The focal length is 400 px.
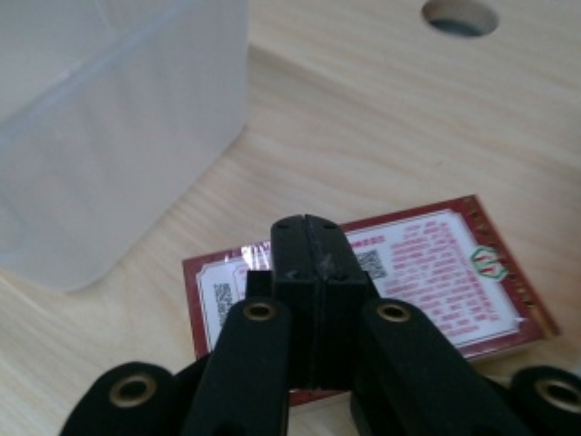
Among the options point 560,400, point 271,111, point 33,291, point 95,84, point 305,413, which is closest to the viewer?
point 560,400

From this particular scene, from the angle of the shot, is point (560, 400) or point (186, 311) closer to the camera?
point (560, 400)

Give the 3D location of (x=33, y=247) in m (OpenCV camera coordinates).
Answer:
(-0.090, 0.010, 0.131)

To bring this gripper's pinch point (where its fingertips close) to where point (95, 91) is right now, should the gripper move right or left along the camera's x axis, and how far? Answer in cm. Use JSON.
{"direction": "left", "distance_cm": 6.3}

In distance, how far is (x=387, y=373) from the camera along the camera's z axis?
6.1 cm

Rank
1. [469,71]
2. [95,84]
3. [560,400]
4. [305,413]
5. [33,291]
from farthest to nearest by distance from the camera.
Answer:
1. [469,71]
2. [33,291]
3. [305,413]
4. [95,84]
5. [560,400]

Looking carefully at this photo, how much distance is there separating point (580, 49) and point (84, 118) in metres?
0.29

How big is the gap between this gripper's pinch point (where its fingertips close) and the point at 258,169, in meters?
0.10

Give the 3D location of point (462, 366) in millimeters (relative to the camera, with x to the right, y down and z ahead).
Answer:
(25, 22, 60)

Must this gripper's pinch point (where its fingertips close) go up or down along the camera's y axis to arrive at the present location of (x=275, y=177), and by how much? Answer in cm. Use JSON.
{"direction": "up", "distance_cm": 2.7}

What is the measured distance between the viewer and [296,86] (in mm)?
237

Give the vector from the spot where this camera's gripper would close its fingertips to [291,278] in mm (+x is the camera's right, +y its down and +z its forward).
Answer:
(-1, 5, -36)

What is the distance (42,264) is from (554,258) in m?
0.21

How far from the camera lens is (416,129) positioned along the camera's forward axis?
0.22m

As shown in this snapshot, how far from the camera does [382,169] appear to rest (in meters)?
0.20

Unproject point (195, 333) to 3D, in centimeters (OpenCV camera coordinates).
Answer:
(-2.9, 3.5, 11.9)

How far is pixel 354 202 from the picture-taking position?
0.19 meters

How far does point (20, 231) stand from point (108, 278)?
52 mm

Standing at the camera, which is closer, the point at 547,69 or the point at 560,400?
the point at 560,400

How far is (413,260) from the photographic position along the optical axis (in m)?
0.15

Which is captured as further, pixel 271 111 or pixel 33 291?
pixel 271 111

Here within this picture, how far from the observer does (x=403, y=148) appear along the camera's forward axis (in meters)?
0.21

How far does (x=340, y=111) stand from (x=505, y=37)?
132mm

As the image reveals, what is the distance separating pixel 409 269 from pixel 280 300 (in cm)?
8.6

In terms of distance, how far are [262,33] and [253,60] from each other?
29mm

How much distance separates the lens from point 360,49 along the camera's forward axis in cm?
25.6

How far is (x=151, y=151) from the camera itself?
0.515ft
